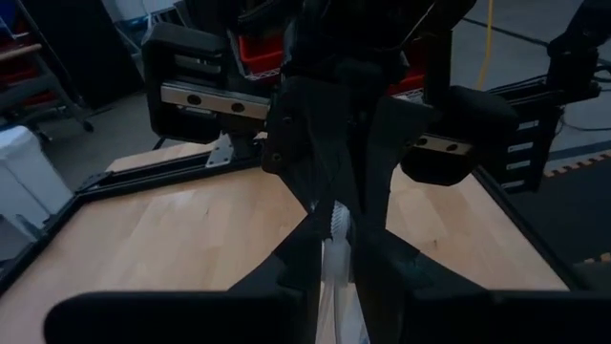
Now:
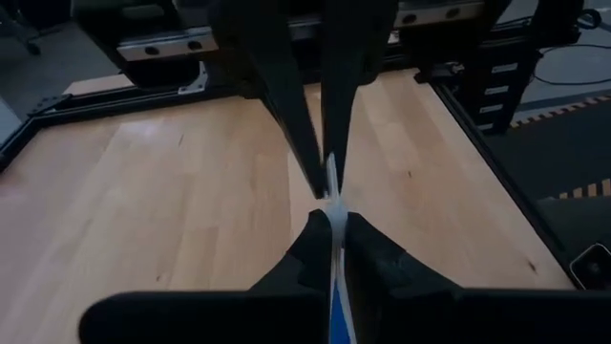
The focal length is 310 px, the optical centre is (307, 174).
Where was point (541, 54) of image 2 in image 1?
[562, 110]
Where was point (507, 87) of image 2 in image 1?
[531, 143]
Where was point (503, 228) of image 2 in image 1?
hidden
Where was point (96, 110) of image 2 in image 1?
[133, 185]
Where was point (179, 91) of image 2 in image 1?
[207, 164]
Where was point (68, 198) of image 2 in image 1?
[100, 272]
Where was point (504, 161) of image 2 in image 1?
[537, 225]
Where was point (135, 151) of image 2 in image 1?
[165, 224]
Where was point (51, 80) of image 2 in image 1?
[99, 153]
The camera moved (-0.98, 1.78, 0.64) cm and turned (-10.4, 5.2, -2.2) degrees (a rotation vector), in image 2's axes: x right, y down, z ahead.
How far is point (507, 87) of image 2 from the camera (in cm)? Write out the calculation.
Match in image 1: (531, 143)
Lens distortion: small
With the camera's turn undone = (531, 143) rotated by (10.4, -5.2, 2.2) degrees = (499, 96)
Parallax in y = 96 - 87 = 9 px, too small to triangulate
Depth: about 58.8 cm
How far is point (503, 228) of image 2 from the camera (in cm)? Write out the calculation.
Match in image 1: hidden, so can't triangulate
Depth: about 31.4 cm
